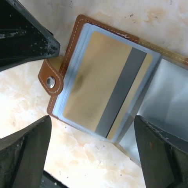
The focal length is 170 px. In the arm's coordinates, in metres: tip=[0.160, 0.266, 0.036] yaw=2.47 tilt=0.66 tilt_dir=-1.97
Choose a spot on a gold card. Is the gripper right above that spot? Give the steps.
Gold card: at (95, 78)
Where the gripper would land: (95, 113)
Gap right in the picture ~ 0.000 m
Gap up in the picture ~ 0.033 m
Picture right, in the arm's axes = (cos(yaw), sin(yaw)) = (cos(2.47), sin(2.47)) = (-0.783, 0.622)
Picture up, in the arm's axes = (-sin(yaw), cos(yaw)) = (-0.622, -0.783)
Move = gap right * picture right + gap up * picture up = 0.000 * (-0.783, 0.622) + 0.033 * (-0.622, -0.783) = (-0.021, -0.026) m
Target = tip + move = (0.160, 0.266) + (-0.021, -0.026) = (0.139, 0.240) m
Distance to move = sqrt((-0.021)**2 + (-0.026)**2) = 0.033 m
Lined up (within 0.02 m)? 0.033 >= 0.02, so no
